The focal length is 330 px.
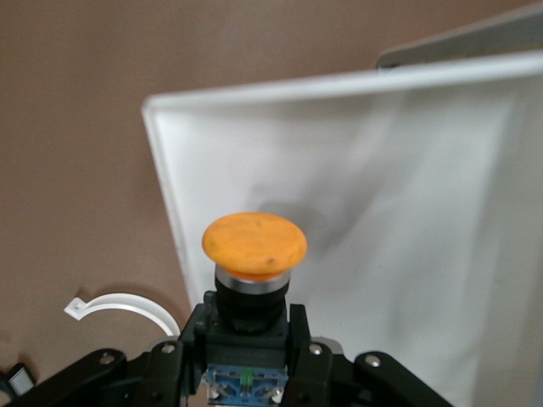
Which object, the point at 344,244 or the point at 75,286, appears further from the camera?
the point at 75,286

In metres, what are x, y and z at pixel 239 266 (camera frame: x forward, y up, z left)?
(0.112, -0.021, 0.012)

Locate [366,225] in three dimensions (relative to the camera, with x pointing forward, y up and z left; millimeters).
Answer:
(193, -12, -54)

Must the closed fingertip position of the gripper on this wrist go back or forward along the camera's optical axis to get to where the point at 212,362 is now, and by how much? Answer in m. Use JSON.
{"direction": "back", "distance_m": 0.037}

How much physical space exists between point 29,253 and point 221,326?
1.472 ft

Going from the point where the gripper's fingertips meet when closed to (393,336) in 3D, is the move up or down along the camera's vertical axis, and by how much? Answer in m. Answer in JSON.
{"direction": "down", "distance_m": 0.031}

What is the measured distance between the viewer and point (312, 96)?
0.160 meters

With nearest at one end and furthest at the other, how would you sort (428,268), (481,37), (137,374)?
(137,374)
(481,37)
(428,268)

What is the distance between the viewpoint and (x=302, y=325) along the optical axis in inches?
5.35

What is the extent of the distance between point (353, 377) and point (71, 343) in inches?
21.61

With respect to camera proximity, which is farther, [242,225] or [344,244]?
[344,244]

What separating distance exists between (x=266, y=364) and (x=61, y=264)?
0.438m

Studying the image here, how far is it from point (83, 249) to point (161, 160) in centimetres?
35.2

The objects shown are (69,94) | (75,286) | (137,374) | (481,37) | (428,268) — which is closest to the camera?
(137,374)

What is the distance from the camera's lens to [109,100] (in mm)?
370

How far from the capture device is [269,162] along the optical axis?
6.84 inches

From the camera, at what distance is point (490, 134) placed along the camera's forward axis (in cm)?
16.9

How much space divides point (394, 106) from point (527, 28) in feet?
0.191

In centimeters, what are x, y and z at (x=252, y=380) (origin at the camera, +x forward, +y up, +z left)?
(13.0, -7.0, 0.9)

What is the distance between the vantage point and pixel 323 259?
0.203 meters

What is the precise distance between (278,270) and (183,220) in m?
0.090

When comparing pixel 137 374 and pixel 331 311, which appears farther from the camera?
pixel 331 311

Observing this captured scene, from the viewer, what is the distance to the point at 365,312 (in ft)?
0.718

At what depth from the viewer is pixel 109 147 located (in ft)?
1.281

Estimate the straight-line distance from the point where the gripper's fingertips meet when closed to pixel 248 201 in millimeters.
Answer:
65

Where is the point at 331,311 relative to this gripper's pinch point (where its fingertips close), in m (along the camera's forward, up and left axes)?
(0.057, -0.012, -0.050)

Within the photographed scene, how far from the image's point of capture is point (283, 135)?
16.8cm
